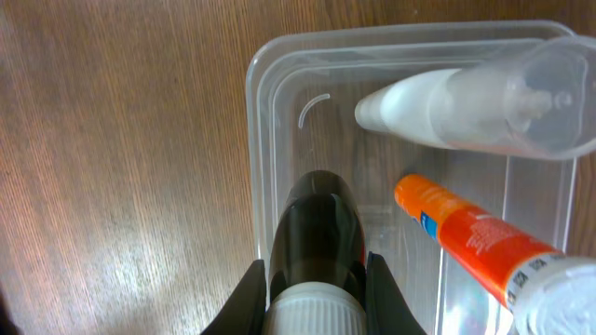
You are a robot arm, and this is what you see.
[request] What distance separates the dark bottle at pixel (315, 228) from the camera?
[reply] 0.091 m
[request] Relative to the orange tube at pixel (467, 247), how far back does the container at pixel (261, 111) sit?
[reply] 0.095 m
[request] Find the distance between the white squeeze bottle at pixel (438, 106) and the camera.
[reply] 0.111 m
